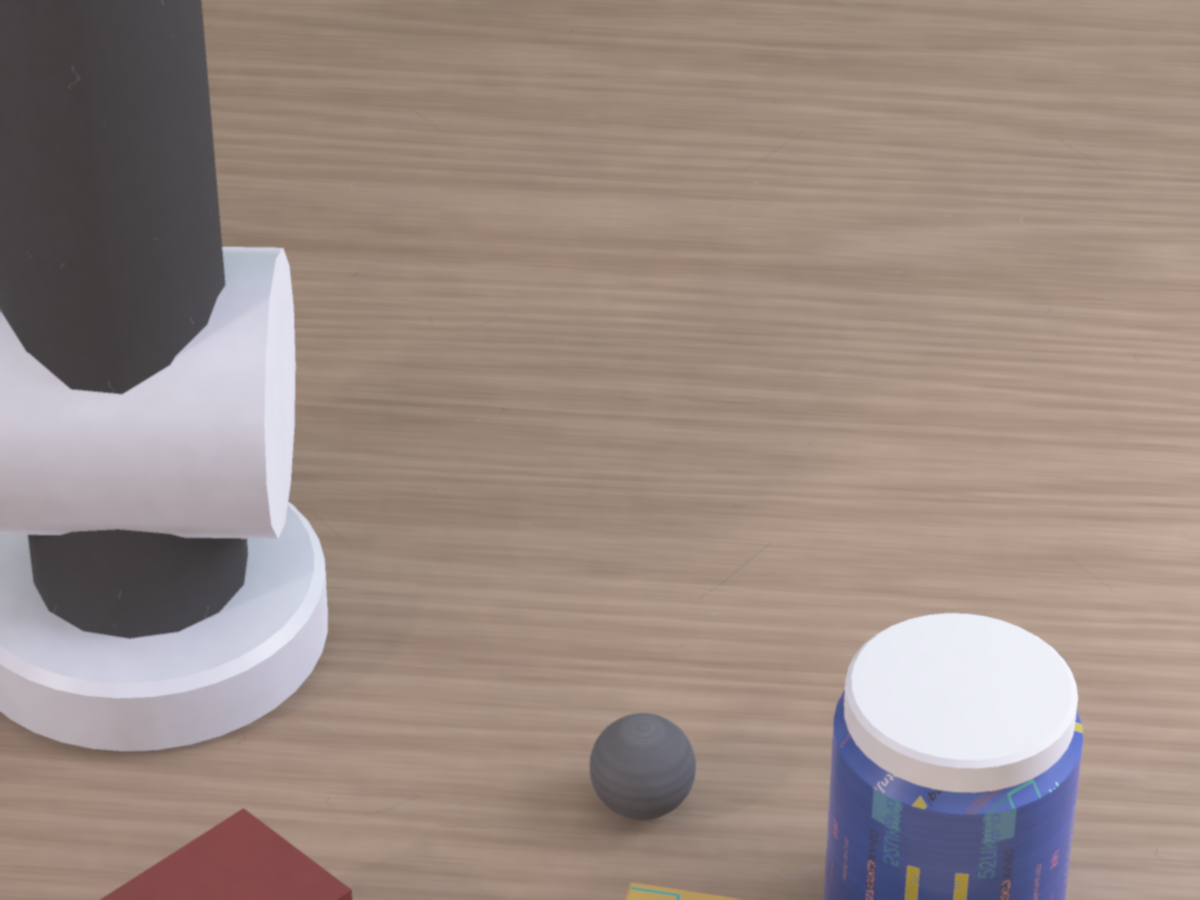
Estimate the distance from the camera to pixel (909, 610).
Options: 0.37 meters | 2.99 meters | 1.48 meters | 0.74 meters
1.48 meters
camera to the ball located at (642, 766) distance pls
Options: 0.43 meters | 1.36 meters | 0.76 meters
1.36 meters
Which of these is closer to the viewer: pixel (756, 541) or the jar located at (953, 766)?
Options: pixel (756, 541) | the jar located at (953, 766)
the jar located at (953, 766)
If I'm looking through this camera, how far away is pixel (207, 668)?
Options: 9.15 meters | 2.62 meters | 4.89 meters | 1.40 meters
1.40 meters
Give me the range from the camera to pixel (843, 730).
Options: 2.15 meters | 1.28 meters | 6.10 meters | 3.62 meters
1.28 meters
Is the gap between the camera and pixel (1079, 668) smaller than 3 meters?
Options: No | Yes
Yes
